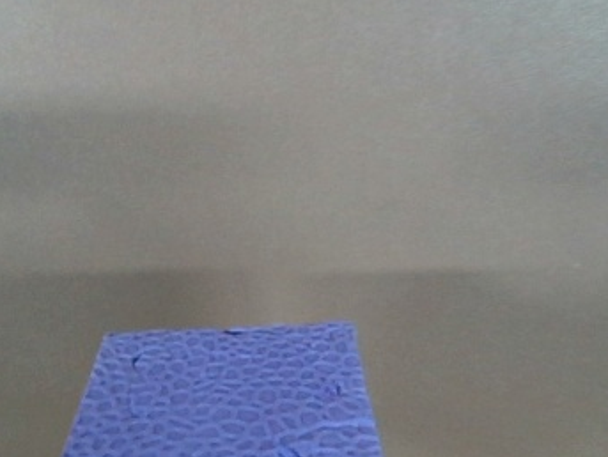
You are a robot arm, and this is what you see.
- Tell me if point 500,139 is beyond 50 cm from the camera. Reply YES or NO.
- NO.
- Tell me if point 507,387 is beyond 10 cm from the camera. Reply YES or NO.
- YES.
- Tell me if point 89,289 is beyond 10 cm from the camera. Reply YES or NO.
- YES.
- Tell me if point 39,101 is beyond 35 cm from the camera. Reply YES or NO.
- NO.
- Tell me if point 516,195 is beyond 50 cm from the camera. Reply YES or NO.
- NO.
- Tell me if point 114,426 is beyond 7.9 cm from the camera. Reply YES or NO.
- YES.
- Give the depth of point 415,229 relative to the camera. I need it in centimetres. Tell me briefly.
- 24.6 cm.
